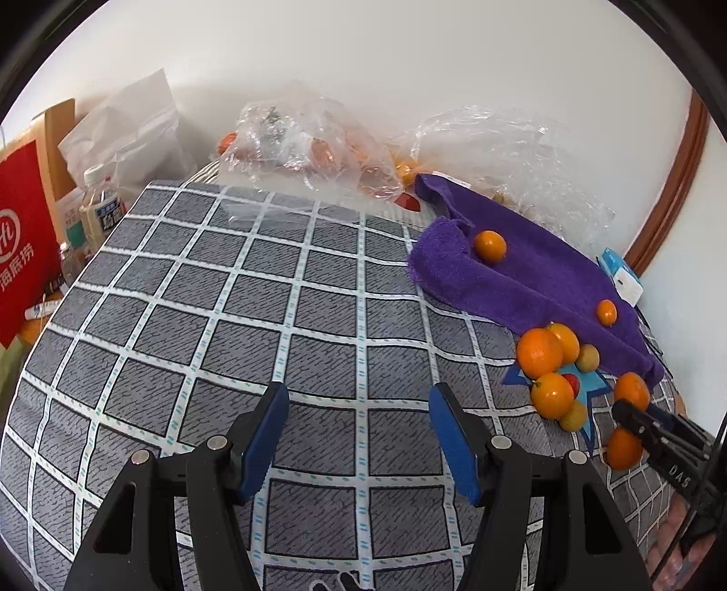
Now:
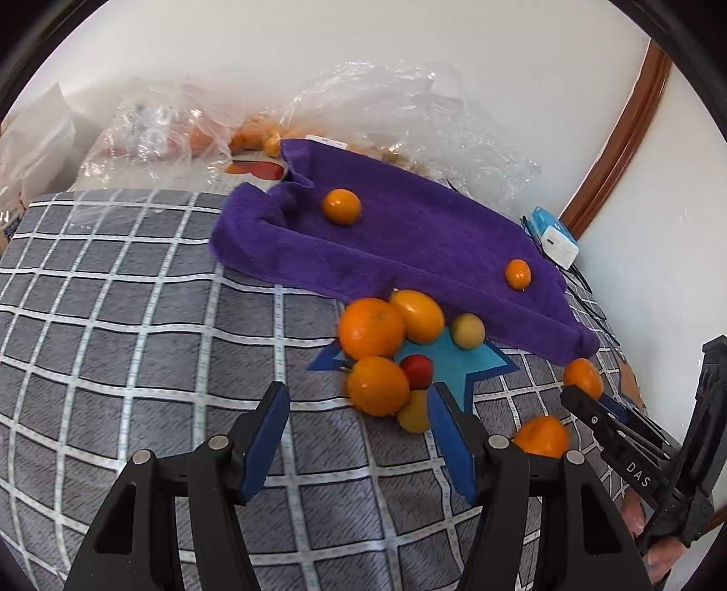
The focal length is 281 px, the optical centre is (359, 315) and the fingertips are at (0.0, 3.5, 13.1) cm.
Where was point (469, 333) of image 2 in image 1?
[590, 359]
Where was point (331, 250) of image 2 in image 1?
[516, 287]
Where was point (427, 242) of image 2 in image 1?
[543, 282]
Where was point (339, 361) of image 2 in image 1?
[521, 377]
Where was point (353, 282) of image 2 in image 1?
[523, 315]
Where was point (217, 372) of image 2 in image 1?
[444, 385]
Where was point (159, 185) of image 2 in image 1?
[321, 198]
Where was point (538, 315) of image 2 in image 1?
[630, 348]
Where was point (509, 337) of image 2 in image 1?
[607, 365]
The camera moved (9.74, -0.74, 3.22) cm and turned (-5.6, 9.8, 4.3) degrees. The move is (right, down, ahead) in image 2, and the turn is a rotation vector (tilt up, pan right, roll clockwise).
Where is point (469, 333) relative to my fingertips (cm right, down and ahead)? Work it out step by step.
Match in image 1: (590, 359)
Lens distortion: too large to triangulate
Depth ≈ 19.1 cm
Right of the camera ≈ 8.0 cm
Down from the camera ≈ 1.3 cm
Offset = (right, down, depth) - fingertips = (8.0, 1.3, 19.1) - (0.0, 3.5, 13.1) = (8.0, -2.2, 6.0) cm
If I closed now, would that point be between the fingertips? no
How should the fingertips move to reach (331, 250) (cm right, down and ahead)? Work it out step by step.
Match in image 1: (516, 287)
Lens distortion: too large to triangulate
Depth ≈ 16.6 cm
Right of the camera ≈ -1.7 cm
Down from the camera ≈ -4.0 cm
Offset = (right, down, depth) - fingertips = (-1.7, -4.0, 16.6) - (0.0, 3.5, 13.1) = (-1.7, -7.5, 3.5) cm
If I closed now, would that point be between the fingertips? no
